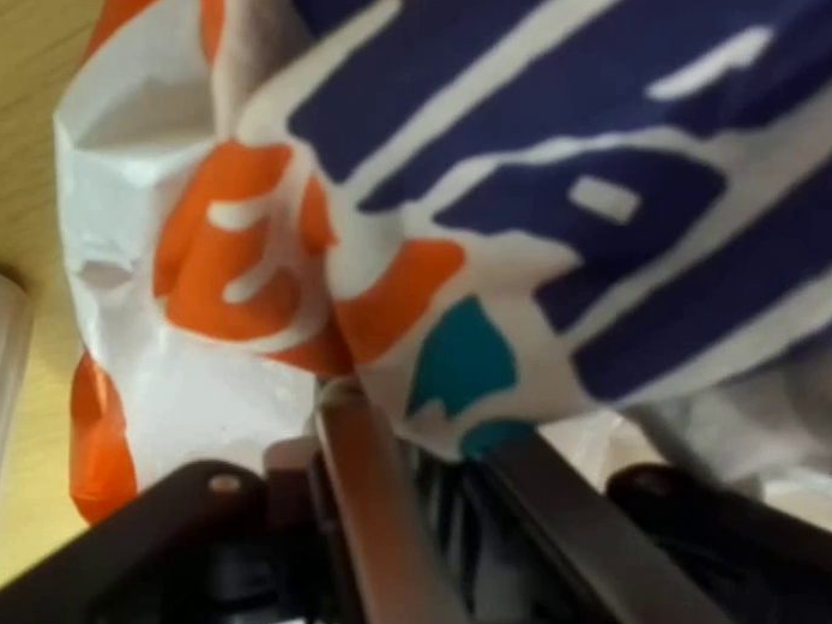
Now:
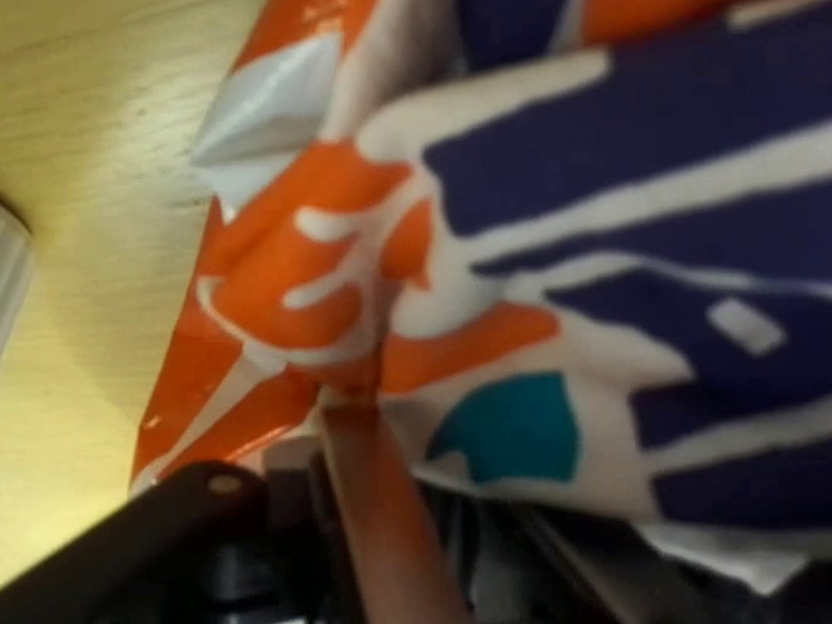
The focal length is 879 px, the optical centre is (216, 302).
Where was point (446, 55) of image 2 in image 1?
[300, 40]
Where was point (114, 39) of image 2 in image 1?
[47, 98]
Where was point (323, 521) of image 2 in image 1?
on the gripper
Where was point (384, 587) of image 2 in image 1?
on the gripper
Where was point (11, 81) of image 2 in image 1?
out of view
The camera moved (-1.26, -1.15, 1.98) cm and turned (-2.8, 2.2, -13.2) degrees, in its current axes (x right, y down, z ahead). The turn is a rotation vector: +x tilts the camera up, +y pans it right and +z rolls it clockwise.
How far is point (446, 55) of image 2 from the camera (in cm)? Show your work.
Same point in image 1: (300, 40)
Lens distortion: small
Corrected for the turn = (300, 40) rotated by (2.8, -2.2, 13.2) degrees = (330, 17)
Disparity in x = 330 - 446 = -116 px
Pixels from centre = 330 - 216 = 114 px
Depth = (focal length · move right - pixels from centre · move ahead) / disparity = (879 · (-1.26) - 114 · 1.98) / (-116) = (-1107.54 - 225.72) / (-116) = -1333.26 / (-116) = 11.5 cm
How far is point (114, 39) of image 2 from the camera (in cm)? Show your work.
Same point in image 1: (47, 98)
Lens distortion: small
Corrected for the turn = (47, 98) rotated by (2.8, -2.2, 13.2) degrees = (67, 13)
Disparity in x = 67 - 114 = -47 px
Pixels from centre = 67 - 216 = -149 px
Depth = (focal length · move right - pixels from centre · move ahead) / disparity = (879 · (-1.26) - (-149) · 1.98) / (-47) = (-1107.54 - (-295.02)) / (-47) = -812.52 / (-47) = 17.3 cm
